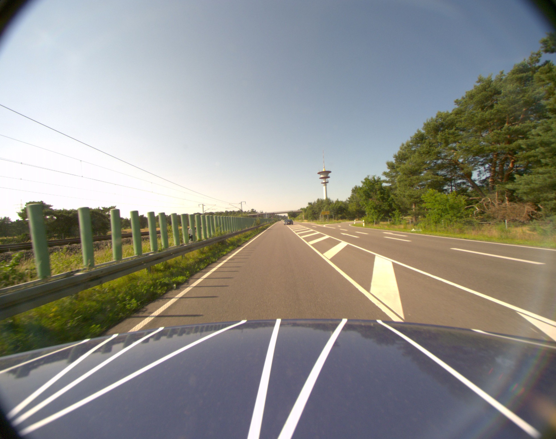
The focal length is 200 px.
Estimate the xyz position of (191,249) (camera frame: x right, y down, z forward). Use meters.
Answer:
(-3.41, 1.08, 7.57)

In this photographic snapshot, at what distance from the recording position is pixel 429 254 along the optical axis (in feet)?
27.4

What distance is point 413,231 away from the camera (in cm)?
1969

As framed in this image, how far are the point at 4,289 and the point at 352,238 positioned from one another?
52.5 feet

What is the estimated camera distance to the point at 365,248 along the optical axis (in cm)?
1005

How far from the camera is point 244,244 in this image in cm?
1330

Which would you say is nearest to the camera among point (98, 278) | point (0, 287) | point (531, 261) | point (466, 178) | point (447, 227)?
point (98, 278)

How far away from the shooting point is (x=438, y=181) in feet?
78.3

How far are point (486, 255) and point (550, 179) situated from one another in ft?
27.6

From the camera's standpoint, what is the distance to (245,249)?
439 inches

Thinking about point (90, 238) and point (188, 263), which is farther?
point (188, 263)

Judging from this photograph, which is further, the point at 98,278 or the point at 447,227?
the point at 447,227

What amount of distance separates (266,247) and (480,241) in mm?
12632

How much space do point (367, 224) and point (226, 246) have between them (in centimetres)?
2989

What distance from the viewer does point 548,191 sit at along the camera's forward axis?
38.9 feet

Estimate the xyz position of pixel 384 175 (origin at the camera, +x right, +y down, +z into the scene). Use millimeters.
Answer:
(18825, -8272, 34824)

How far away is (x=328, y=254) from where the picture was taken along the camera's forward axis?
30.5 ft

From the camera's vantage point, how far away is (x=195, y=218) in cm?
910

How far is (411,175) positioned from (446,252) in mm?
23660

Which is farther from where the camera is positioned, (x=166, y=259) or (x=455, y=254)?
(x=455, y=254)

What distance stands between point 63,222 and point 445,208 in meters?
64.6

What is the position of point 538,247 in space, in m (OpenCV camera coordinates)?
(11.80, 1.17, 8.87)

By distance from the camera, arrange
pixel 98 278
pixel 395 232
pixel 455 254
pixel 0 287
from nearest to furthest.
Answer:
pixel 98 278
pixel 0 287
pixel 455 254
pixel 395 232
